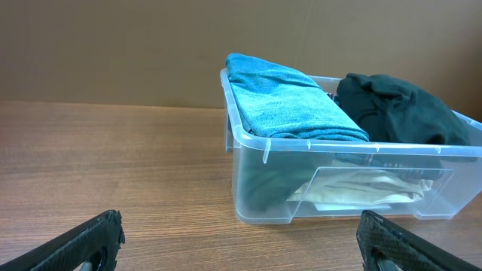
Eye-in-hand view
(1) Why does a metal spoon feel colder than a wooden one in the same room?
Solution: Metal conducts heat away from your hand faster than wood does.
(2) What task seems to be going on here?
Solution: Handling fabric items in a bin
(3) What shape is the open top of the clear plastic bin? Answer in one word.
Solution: Rectangular
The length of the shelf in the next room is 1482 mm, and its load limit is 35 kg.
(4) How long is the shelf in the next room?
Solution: 1482 mm
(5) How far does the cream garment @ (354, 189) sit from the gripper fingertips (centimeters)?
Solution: 26.7 centimeters.
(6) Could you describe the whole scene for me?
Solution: A clear plastic bin sits on a brown wood-look surface, with a plain brown wall or panel behind it. Inside the bin are a bright blue cloth, a dark fabric item and something pale lower down. The dark tips of a gripper show at the bottom corners of the view.
